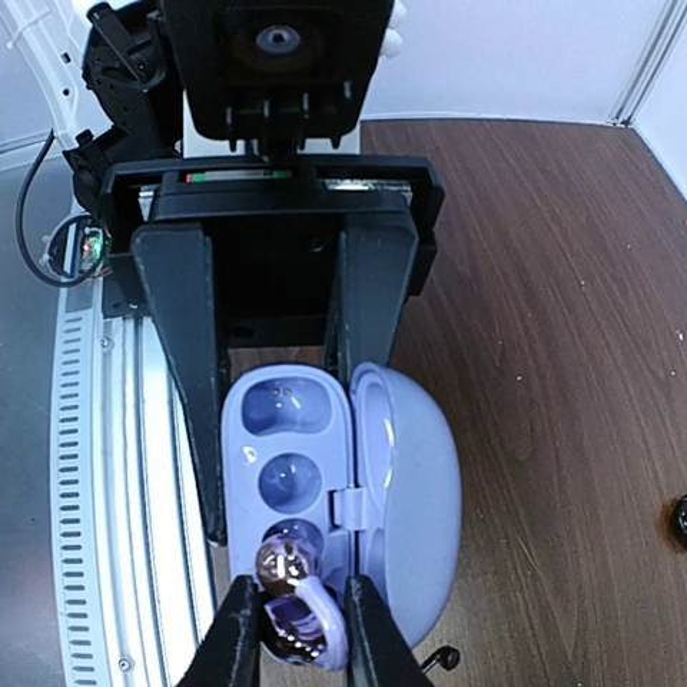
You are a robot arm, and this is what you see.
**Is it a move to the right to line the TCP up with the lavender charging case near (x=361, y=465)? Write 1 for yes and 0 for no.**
1

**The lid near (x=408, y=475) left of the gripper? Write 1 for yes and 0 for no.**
0

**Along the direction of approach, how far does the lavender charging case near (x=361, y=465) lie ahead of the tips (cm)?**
1.6

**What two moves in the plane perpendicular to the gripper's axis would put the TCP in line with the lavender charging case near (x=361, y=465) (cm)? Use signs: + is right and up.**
1.2, 2.5

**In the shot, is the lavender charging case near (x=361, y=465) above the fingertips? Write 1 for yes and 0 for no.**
1

